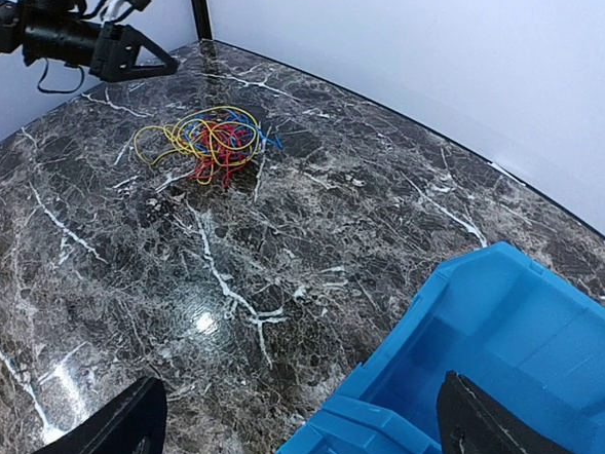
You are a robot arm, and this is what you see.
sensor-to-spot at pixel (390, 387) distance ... 0.261 m
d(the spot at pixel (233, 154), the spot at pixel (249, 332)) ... 0.254 m
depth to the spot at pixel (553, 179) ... 0.408 m
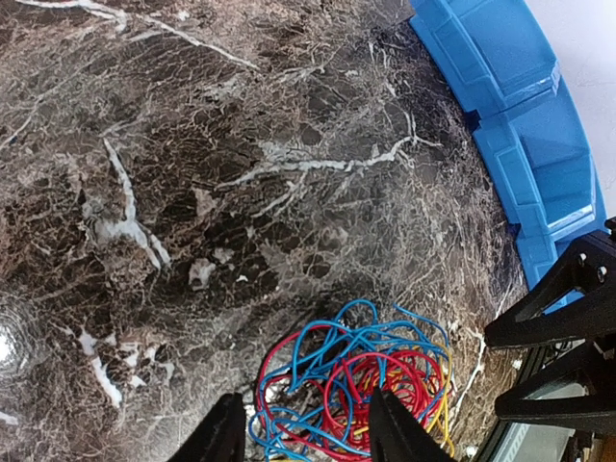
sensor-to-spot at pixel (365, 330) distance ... 0.191 m
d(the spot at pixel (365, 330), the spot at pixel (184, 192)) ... 0.130 m
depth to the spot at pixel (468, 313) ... 0.282 m
